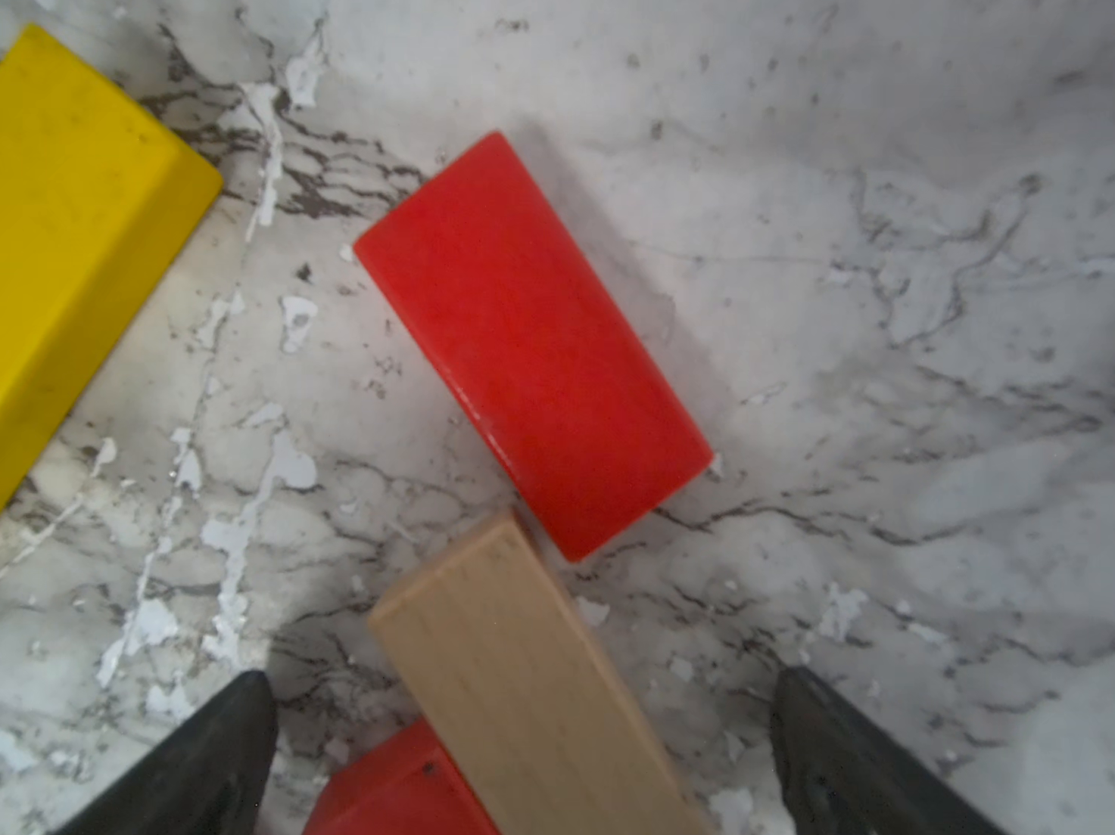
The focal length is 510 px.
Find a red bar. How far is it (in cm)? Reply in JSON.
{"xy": [474, 260], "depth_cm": 8.0}
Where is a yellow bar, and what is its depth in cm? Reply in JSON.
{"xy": [55, 210], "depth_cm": 8.0}
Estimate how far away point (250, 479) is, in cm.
9.7
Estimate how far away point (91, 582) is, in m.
0.098
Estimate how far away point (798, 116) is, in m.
0.094
